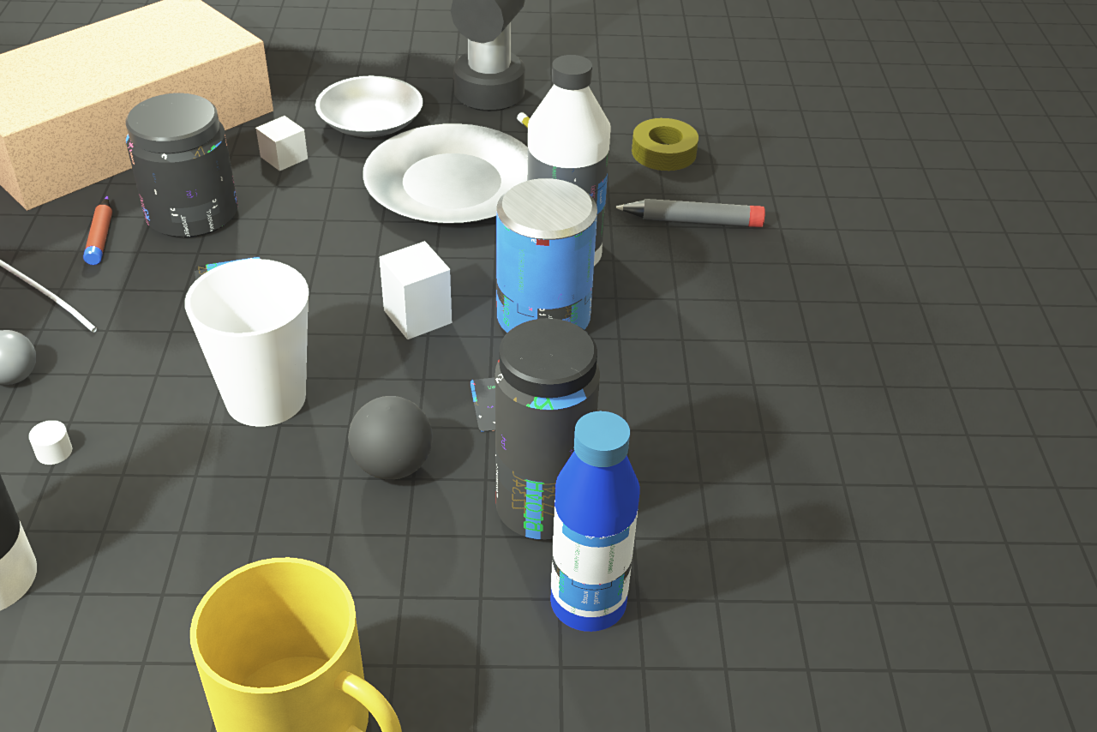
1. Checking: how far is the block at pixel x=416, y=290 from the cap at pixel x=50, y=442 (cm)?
27.7 cm
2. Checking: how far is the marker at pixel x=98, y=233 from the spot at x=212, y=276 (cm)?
22.2 cm
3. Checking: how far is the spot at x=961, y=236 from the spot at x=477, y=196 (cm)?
42.5 cm
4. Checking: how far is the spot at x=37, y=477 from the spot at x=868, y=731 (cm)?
56.4 cm
